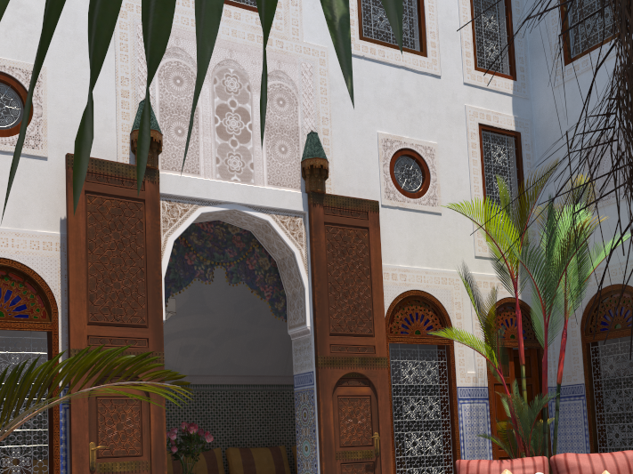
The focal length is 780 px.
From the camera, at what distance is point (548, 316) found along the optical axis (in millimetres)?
5109

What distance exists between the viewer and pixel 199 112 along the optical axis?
5222 millimetres

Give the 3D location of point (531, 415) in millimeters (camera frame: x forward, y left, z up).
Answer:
(5005, -1397, -1156)

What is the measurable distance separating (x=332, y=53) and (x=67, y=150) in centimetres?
216

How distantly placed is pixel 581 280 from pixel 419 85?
200cm

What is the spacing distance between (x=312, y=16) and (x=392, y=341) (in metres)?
2.40

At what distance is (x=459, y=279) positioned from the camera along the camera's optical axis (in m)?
6.06

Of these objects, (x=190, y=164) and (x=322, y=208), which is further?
(x=322, y=208)

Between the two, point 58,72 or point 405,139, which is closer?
point 58,72

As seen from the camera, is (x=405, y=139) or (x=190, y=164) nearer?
(x=190, y=164)

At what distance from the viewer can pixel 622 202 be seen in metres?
6.04

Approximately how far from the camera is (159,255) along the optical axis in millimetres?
4748

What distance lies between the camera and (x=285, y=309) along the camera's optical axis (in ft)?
18.1

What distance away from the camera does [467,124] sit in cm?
649

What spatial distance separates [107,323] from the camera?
4442 millimetres

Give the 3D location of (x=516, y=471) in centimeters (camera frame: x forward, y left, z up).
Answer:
(459, -121, -141)

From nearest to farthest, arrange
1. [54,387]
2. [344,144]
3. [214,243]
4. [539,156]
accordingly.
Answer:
[54,387], [214,243], [344,144], [539,156]

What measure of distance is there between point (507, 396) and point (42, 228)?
306 centimetres

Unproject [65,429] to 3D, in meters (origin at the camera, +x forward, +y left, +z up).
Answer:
(4.24, 1.42, -1.07)

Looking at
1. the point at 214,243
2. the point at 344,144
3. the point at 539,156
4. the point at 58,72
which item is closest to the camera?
the point at 58,72

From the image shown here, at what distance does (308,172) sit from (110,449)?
7.56ft

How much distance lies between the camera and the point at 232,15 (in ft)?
18.2

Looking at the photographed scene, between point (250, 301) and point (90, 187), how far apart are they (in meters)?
3.29
